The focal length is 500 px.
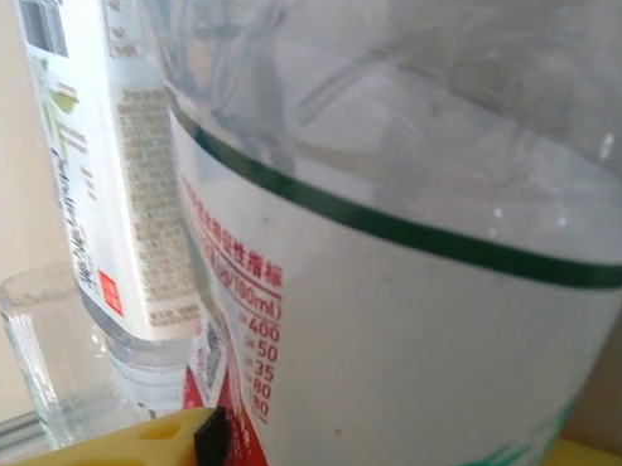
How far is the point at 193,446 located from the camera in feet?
0.250

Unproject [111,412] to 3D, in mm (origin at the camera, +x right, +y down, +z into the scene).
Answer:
(-127, 115, 314)

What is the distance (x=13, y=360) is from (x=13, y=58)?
40.1 cm

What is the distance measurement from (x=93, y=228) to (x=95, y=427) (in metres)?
0.239

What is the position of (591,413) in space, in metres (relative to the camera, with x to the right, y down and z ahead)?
(0.044, 0.028, 0.074)

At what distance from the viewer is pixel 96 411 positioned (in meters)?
0.306

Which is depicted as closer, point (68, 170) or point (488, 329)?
point (488, 329)

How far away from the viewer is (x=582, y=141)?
68 millimetres

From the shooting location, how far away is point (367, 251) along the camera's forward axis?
0.045 m

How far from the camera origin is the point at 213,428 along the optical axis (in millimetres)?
84

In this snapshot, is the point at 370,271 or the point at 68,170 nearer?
the point at 370,271

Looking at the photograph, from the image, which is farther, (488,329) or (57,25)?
(57,25)

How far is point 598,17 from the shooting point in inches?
2.47

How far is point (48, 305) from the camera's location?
0.280 metres

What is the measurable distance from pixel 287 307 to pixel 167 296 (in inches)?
3.13

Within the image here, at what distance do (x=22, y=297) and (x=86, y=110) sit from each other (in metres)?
0.222

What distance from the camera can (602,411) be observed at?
7.3cm

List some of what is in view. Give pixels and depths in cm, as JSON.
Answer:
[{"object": "bottle", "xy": [433, 334], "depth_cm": 4.4}]
